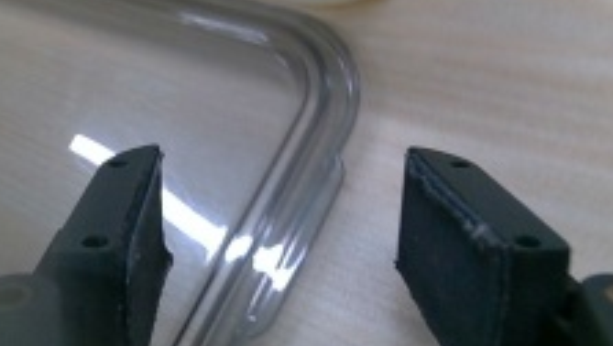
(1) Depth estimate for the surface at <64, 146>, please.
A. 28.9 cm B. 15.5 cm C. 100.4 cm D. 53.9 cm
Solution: B
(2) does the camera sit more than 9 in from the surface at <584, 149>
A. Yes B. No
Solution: B
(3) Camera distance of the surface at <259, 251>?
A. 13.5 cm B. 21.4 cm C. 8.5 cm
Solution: A
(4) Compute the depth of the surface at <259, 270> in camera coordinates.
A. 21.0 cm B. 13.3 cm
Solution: B
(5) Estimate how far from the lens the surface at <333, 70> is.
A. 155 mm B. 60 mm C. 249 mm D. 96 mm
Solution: A
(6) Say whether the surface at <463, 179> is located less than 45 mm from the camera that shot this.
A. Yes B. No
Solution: B
